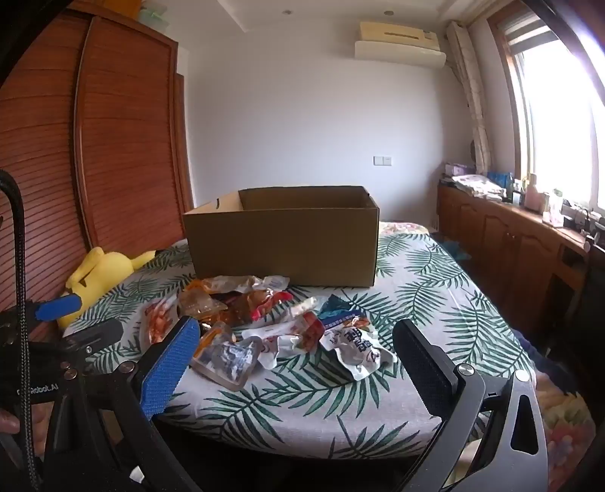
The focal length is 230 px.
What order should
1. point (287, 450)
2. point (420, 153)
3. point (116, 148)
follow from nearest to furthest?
point (287, 450) → point (116, 148) → point (420, 153)

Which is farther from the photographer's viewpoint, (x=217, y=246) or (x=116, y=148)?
(x=116, y=148)

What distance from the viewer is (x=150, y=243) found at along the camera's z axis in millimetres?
1044

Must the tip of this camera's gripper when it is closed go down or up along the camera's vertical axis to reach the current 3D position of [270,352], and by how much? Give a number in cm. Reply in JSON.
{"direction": "down", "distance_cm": 6.7}

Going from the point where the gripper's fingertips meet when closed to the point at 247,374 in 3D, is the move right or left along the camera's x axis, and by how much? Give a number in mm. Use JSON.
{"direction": "left", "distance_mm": 50}

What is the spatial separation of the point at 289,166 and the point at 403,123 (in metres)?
1.179

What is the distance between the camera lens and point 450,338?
21.8cm

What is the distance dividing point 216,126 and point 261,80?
652 millimetres

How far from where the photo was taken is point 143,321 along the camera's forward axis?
0.277 metres

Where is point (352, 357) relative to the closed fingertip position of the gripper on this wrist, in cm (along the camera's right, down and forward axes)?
(5.3, 6.7, 7.6)

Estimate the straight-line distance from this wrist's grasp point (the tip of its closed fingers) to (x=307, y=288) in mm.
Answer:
227

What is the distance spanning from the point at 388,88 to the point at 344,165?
0.914 m

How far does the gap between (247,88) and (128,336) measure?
7.643 ft

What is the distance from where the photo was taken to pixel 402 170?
6.413 ft

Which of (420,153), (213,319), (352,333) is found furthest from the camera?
(420,153)

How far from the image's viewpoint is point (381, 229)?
1.349 metres

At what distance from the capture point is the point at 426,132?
175.9 cm

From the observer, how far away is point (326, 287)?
0.354 m

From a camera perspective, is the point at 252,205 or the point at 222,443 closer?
the point at 222,443

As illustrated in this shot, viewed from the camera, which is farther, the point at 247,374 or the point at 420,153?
the point at 420,153

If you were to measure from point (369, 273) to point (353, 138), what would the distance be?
195.1cm

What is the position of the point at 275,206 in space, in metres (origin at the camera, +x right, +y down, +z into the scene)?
(-0.049, -0.106, 0.552)

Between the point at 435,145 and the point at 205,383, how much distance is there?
2.435 m

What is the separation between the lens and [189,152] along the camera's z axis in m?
2.148

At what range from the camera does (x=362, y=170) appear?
6.634 ft

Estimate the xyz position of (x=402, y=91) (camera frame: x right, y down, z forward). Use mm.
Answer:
(1001, -1503, 1641)

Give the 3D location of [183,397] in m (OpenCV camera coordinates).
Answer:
(-0.108, 0.140, 0.172)
